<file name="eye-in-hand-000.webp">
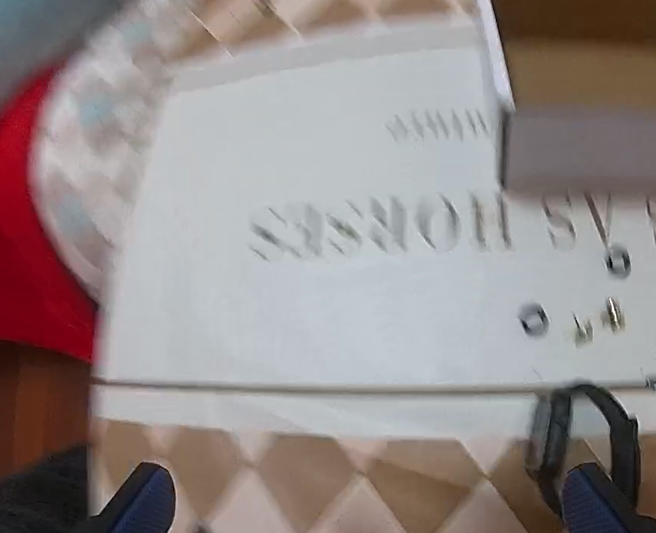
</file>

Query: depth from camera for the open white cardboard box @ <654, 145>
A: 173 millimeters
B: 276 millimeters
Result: A: 173 millimeters
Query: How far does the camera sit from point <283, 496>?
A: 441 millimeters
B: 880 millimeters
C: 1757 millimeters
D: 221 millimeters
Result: D: 221 millimeters
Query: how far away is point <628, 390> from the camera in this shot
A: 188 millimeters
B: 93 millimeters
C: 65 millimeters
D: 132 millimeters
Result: A: 188 millimeters
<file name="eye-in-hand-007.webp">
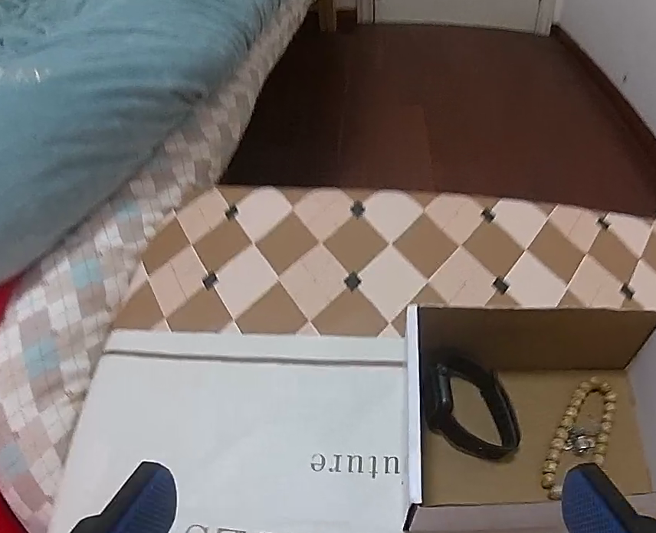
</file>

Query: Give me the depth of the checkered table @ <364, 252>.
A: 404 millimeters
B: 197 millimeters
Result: A: 404 millimeters
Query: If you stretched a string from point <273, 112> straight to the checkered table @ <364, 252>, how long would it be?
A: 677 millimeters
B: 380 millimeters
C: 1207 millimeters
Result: C: 1207 millimeters
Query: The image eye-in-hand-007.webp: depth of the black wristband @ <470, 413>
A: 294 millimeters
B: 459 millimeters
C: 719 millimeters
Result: A: 294 millimeters
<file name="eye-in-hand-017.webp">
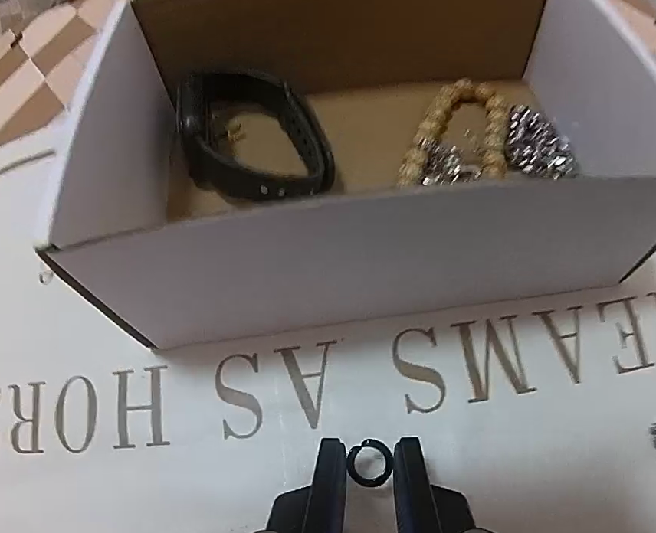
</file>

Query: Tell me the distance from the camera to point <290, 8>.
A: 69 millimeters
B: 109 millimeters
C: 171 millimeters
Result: C: 171 millimeters
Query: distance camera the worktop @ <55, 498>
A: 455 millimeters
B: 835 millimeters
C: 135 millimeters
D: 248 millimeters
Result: C: 135 millimeters
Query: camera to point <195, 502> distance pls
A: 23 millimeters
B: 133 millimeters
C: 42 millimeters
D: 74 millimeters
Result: B: 133 millimeters
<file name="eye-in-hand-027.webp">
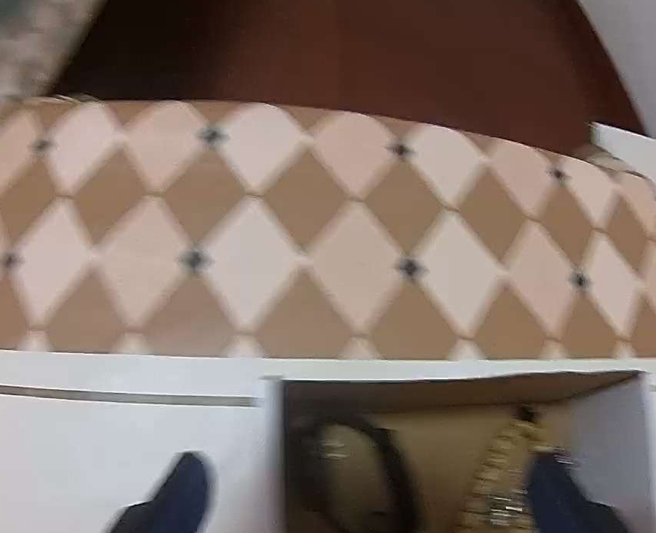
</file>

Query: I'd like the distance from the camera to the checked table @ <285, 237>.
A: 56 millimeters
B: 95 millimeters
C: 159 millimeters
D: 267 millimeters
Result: D: 267 millimeters
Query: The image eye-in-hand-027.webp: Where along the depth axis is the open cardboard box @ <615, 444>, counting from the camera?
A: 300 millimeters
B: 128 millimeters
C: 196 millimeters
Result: C: 196 millimeters
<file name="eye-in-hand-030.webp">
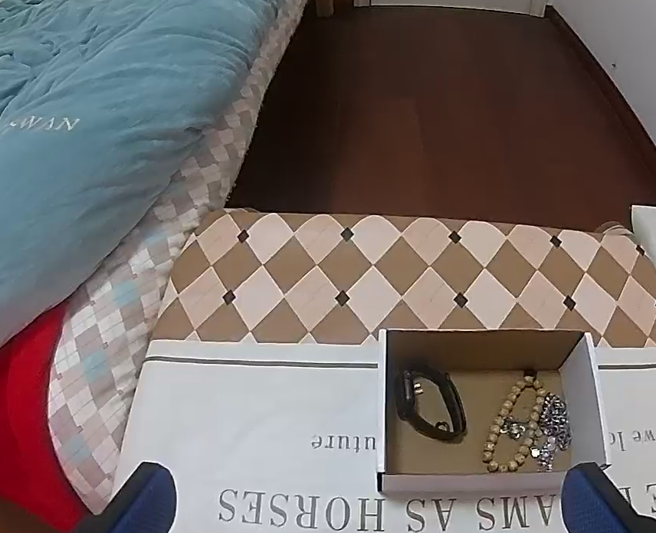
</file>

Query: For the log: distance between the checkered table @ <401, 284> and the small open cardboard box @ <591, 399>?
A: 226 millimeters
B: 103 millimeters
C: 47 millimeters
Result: A: 226 millimeters
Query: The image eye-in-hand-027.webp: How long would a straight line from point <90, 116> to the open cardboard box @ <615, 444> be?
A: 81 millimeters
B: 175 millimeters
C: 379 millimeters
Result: C: 379 millimeters
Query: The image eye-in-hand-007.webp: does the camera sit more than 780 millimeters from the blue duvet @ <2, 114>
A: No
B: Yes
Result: A: No
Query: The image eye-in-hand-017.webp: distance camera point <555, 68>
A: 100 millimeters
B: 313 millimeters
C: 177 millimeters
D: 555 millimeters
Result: C: 177 millimeters
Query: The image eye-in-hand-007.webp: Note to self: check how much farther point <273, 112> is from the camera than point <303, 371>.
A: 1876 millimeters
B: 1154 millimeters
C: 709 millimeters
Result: B: 1154 millimeters
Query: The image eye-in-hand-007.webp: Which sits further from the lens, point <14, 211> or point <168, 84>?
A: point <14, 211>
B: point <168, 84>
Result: B: point <168, 84>
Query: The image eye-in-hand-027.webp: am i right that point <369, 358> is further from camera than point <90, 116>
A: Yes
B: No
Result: B: No
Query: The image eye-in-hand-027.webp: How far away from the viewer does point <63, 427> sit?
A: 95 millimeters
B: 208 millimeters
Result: B: 208 millimeters
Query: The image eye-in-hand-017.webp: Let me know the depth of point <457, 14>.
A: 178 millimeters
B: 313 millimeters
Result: A: 178 millimeters
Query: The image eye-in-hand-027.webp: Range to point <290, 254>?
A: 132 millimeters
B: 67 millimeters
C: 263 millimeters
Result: C: 263 millimeters
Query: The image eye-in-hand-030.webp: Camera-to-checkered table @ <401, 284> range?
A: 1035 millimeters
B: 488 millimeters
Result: B: 488 millimeters
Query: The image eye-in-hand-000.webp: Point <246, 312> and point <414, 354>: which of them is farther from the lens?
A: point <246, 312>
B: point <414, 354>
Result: A: point <246, 312>
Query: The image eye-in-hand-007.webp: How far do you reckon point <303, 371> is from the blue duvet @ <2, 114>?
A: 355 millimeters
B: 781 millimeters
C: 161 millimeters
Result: A: 355 millimeters
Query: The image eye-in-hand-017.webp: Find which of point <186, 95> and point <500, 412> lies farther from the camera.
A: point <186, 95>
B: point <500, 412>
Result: A: point <186, 95>
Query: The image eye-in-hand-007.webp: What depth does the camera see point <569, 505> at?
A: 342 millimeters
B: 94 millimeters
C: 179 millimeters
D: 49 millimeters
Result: B: 94 millimeters
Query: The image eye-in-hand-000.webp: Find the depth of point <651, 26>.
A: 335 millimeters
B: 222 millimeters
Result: B: 222 millimeters
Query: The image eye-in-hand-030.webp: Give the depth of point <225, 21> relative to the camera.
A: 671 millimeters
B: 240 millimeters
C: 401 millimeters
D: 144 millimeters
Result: A: 671 millimeters
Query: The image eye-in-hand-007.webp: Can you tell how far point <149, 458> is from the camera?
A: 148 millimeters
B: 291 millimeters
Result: B: 291 millimeters
